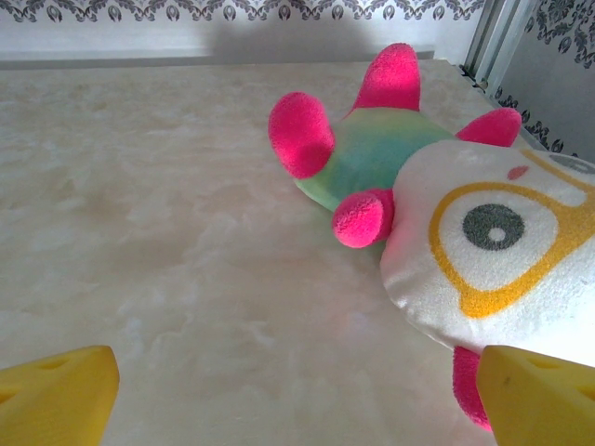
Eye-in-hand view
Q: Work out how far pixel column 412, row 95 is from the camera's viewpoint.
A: about 23.0 cm
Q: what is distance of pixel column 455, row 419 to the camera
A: about 15.9 cm
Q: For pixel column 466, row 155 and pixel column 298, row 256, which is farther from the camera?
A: pixel column 298, row 256
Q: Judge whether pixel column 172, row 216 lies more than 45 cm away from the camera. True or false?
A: false
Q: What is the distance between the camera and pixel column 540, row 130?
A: about 39.9 cm
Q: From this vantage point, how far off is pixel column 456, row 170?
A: about 16.4 cm
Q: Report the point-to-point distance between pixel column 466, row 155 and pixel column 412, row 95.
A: about 7.9 cm
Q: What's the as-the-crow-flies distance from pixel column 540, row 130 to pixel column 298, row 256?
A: about 34.5 cm
